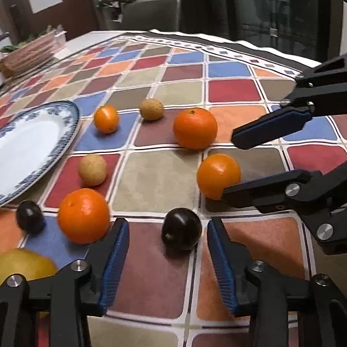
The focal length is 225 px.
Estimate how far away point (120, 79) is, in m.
0.363
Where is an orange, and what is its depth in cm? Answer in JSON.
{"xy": [218, 176], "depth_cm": 14.5}
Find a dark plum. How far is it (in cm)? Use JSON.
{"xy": [181, 234], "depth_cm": 12.8}
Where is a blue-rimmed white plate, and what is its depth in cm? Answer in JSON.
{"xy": [25, 153], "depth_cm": 25.8}
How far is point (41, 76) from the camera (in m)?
0.547
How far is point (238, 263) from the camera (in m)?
0.080
